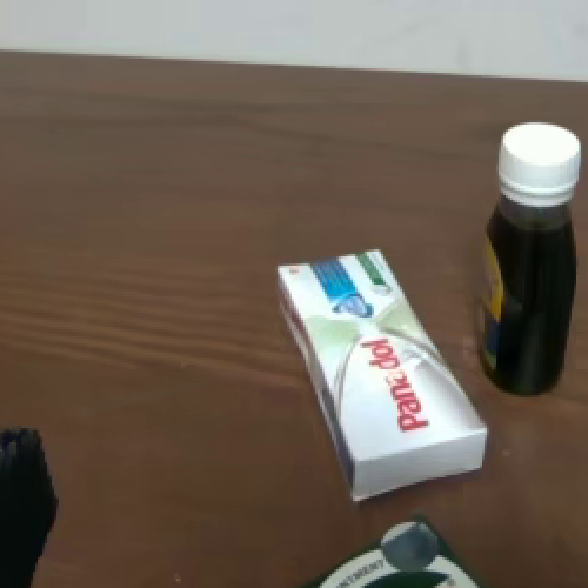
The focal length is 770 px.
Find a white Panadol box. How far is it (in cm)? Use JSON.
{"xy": [405, 426], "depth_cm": 27.3}
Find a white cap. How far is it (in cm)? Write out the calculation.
Location: (542, 147)
Edges: (539, 123), (539, 205)
Span in pixels = 205 - 123 = 82 px
True span ~ 3.1 cm
Depth = focal length * true span / span in pixels = 770 * 3.1 / 82 = 29.1 cm
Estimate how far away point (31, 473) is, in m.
0.092
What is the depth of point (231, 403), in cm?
31.9
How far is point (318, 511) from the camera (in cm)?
27.5
